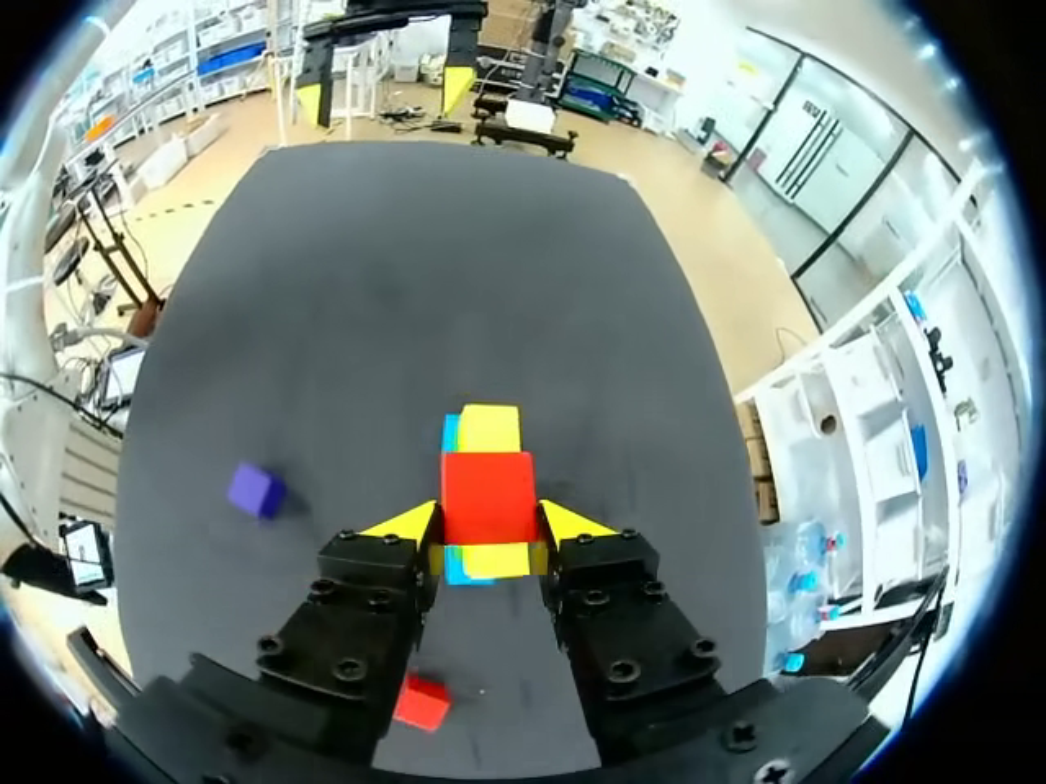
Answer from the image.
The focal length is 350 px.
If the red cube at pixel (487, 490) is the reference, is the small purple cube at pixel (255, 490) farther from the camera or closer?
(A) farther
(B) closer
(A) farther

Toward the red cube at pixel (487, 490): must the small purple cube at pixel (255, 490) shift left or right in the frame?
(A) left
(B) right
(B) right

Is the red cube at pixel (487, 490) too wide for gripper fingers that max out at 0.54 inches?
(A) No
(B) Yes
(B) Yes

